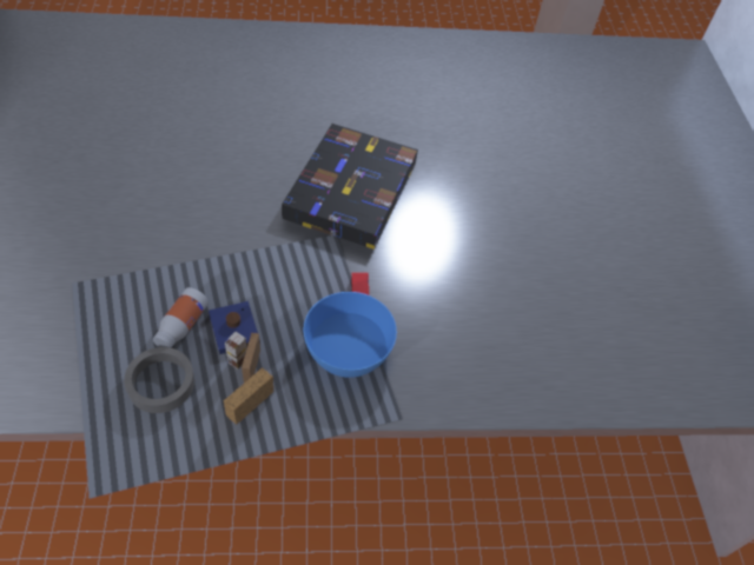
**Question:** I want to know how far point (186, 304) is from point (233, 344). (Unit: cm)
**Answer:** 12

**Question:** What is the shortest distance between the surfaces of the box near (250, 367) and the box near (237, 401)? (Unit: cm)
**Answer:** 1

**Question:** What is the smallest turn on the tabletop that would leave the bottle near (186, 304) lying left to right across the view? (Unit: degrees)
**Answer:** 67

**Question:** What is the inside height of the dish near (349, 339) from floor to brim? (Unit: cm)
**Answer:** 4

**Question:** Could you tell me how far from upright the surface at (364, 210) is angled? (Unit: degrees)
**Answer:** 90

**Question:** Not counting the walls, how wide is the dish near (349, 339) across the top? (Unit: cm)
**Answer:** 14

